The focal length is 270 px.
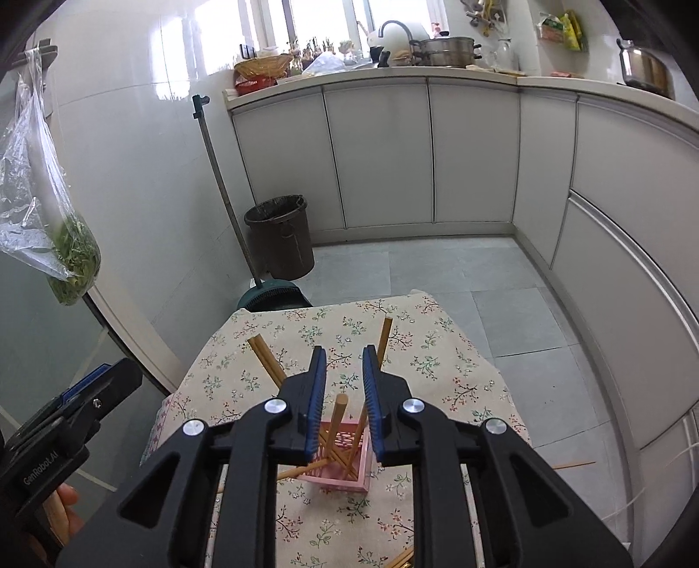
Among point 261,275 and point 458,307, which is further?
point 261,275

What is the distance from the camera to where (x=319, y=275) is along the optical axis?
1132mm

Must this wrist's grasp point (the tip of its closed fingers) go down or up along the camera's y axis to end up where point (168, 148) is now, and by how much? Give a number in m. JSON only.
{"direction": "up", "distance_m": 0.449}

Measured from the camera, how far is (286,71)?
3.765 ft

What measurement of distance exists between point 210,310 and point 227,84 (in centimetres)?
95.7

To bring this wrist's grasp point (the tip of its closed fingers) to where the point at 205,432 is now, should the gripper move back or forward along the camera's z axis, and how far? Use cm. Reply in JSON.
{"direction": "back", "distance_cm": 7.0}

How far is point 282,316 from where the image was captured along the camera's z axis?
548 mm

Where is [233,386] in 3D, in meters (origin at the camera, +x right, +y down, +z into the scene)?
(-0.199, 0.175, 0.433)

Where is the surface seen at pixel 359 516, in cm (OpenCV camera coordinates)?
(1.9, 28.7, 24.9)

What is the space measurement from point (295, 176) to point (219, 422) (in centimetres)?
98.7

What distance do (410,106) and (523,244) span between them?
77.1cm

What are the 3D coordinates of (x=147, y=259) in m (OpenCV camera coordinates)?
(-0.500, -0.075, 0.547)

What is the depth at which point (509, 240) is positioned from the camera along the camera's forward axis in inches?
44.32

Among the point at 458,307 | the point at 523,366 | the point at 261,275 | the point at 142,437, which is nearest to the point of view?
the point at 142,437

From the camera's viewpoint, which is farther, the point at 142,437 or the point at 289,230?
the point at 289,230

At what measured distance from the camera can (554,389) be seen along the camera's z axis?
545 mm

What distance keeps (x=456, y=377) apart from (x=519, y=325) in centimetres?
54.8

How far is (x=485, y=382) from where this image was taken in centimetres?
36.8

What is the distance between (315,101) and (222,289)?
0.799m

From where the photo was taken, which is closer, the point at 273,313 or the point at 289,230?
the point at 273,313

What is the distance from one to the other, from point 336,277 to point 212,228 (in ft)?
1.726

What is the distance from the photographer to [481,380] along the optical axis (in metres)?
0.371

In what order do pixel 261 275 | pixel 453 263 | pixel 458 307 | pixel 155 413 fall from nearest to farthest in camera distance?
pixel 155 413, pixel 458 307, pixel 453 263, pixel 261 275

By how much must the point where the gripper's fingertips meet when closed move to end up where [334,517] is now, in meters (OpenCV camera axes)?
(-0.014, 0.255, 0.122)

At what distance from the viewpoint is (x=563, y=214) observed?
65.7 centimetres

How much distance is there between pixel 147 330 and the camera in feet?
1.409

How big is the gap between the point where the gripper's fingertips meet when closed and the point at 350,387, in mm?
296
